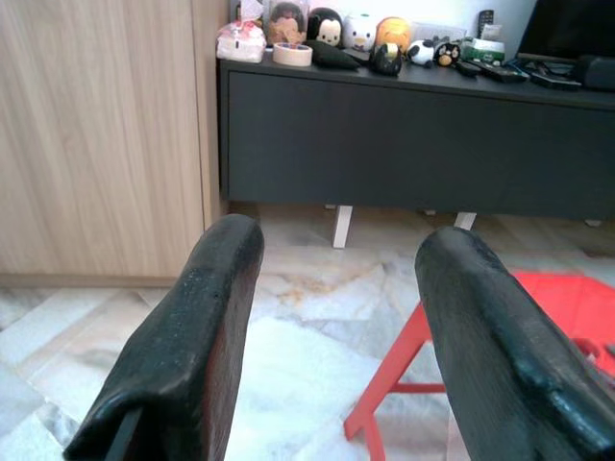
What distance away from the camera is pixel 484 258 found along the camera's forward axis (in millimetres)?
83

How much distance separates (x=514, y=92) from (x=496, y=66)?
9.09 inches

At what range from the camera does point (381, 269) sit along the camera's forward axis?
1218mm

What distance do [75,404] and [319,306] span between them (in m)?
0.580

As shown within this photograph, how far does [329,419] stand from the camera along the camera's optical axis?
2.617ft

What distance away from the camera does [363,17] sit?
42.91 inches

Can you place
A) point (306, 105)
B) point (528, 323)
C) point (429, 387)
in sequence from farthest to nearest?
point (306, 105), point (429, 387), point (528, 323)

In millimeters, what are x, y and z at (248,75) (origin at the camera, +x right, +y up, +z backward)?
(-137, 337, -851)

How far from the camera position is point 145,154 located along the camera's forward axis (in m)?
0.756

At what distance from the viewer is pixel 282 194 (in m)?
1.028

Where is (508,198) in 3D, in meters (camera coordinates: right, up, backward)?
(0.559, 0.089, -1.103)

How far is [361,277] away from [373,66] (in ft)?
1.919

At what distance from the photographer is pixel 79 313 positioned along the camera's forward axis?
92.2 cm

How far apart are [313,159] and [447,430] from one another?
2.215 feet

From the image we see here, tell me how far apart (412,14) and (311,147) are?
595mm

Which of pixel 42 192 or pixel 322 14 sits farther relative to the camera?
pixel 322 14

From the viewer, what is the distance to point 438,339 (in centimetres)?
9.3

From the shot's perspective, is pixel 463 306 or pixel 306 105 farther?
pixel 306 105

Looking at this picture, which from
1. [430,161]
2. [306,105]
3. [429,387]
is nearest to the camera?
[429,387]

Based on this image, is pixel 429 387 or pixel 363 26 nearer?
pixel 429 387

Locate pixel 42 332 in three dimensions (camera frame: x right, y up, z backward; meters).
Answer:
(-0.600, -0.230, -0.868)

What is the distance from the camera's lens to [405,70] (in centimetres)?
99.4

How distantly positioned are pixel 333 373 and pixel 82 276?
0.628 metres
